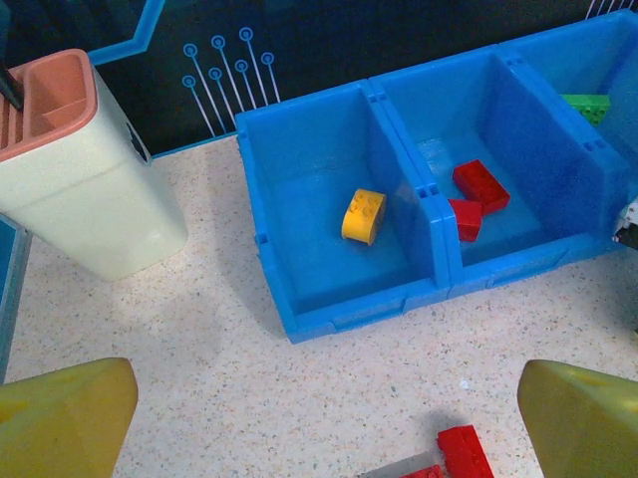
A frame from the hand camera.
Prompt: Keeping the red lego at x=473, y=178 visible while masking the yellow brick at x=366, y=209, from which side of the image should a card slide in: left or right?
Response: left

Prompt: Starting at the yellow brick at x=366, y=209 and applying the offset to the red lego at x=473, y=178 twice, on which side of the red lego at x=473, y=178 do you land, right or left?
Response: right

